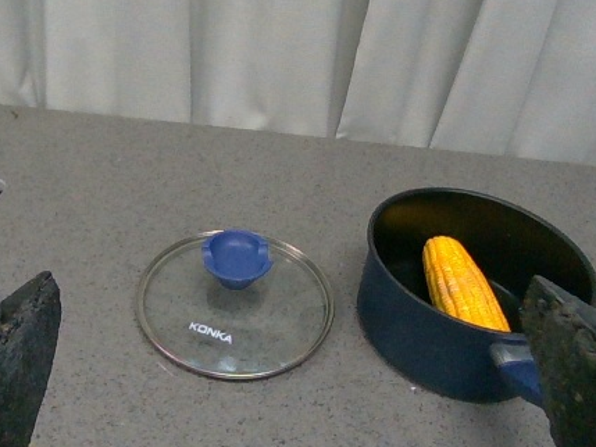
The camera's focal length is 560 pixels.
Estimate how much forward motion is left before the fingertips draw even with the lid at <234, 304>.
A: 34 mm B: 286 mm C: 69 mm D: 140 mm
B: 286 mm
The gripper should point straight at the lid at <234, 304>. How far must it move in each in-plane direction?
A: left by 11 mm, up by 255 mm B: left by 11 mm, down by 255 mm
B: left by 11 mm, down by 255 mm
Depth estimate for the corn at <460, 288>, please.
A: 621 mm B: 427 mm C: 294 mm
B: 427 mm
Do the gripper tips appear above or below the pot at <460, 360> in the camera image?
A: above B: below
A: above
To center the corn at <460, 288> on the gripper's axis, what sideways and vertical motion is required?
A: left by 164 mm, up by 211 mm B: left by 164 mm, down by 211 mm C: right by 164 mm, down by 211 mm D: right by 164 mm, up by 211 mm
C: right by 164 mm, down by 211 mm
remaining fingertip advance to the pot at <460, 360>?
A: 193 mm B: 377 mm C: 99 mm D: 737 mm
A: 193 mm
